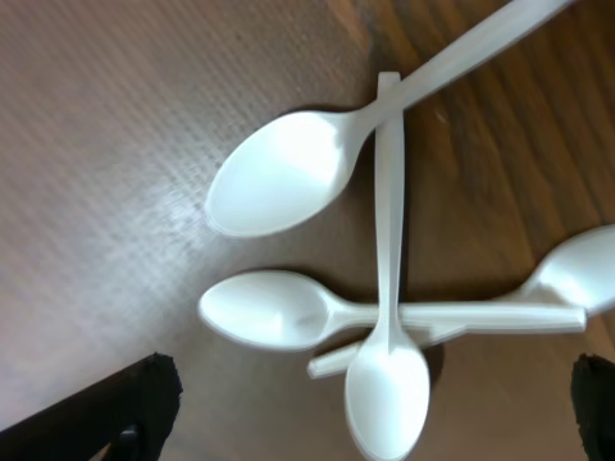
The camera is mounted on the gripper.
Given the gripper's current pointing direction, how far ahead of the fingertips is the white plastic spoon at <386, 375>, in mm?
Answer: approx. 66 mm
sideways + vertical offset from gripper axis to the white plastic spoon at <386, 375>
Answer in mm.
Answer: 8 mm to the right, 67 mm down
